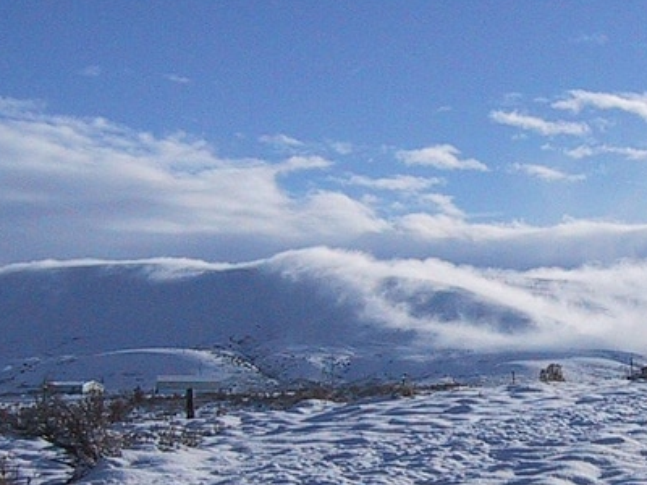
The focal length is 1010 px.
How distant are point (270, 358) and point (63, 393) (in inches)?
2091

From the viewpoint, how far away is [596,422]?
49.3ft

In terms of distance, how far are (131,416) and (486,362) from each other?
51581mm

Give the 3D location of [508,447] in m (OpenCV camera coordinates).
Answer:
(2.49, 2.77, 13.32)

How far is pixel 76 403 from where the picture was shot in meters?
15.4

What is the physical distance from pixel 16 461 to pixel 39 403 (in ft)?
3.58

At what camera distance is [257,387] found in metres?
33.1

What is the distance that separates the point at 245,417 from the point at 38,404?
555 cm

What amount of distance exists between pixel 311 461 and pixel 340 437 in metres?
2.28

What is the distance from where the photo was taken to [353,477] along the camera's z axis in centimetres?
1184

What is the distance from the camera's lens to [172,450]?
15.0 m

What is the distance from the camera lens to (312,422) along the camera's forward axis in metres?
18.0

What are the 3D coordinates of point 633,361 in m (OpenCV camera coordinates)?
(19.73, 7.58, 62.28)

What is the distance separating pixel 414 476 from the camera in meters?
11.7

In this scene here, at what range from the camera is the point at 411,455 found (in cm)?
1316

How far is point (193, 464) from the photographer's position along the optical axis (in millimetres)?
13935

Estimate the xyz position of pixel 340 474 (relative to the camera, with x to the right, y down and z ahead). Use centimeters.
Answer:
(21, 280, 1210)
